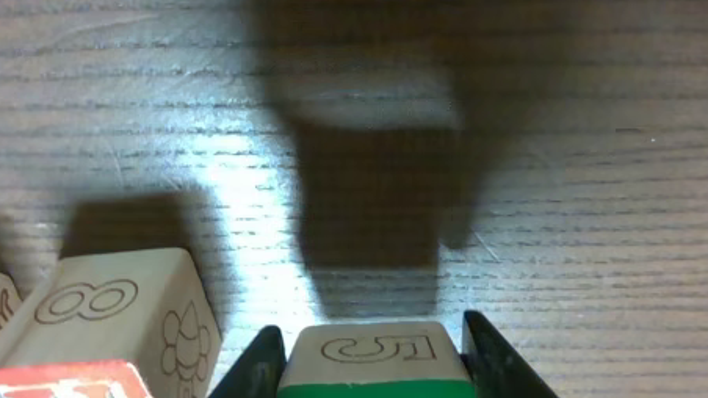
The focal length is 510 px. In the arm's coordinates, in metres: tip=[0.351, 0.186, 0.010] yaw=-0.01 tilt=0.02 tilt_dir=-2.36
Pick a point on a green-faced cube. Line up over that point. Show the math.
Green-faced cube: at (376, 394)
Going straight down, the gripper lands at: (361, 297)
Gap right in the image ≈ 0.003 m
Gap up in the image ≈ 0.012 m, after correcting for the viewing angle (in raw pixels, the point is below the landing spot)
Image right, in the arm's axes = (cos(yaw), sin(yaw)) = (cos(-0.01), sin(-0.01)) = (1.000, -0.010)
Image up, in the arm's axes = (-sin(yaw), cos(yaw)) = (0.010, 1.000)
Move = gap right × image right + gap up × image up = 0.003 × (1.000, -0.010) + 0.012 × (0.010, 1.000) = (0.003, 0.012) m
Target = tip + move = (0.351, 0.186) + (0.003, 0.012) = (0.354, 0.198) m
Distance to move = √(0.003² + 0.012²) = 0.012 m
Already lined up (within 0.02 m)? 0.012 < 0.02, so yes
